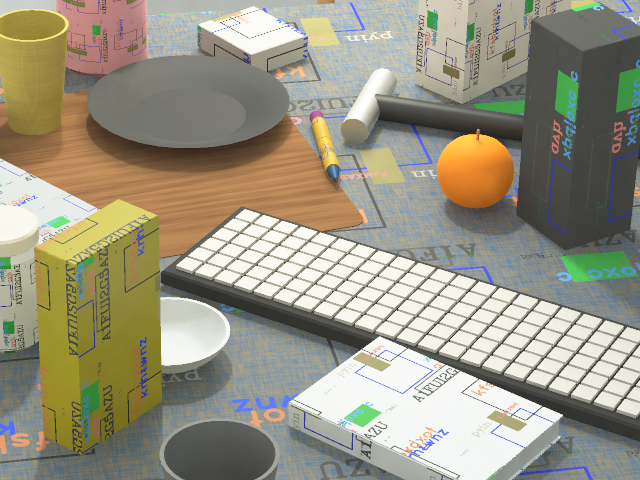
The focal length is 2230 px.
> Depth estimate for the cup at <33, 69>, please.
2.05 metres from the camera.
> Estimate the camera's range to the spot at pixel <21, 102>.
I'd estimate 2.07 metres.
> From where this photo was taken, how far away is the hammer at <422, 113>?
The hammer at <422, 113> sits about 2.11 metres away.
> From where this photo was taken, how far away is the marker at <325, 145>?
2.06 metres from the camera.
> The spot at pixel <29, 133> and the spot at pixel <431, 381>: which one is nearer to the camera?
The closer one is the spot at pixel <431, 381>.
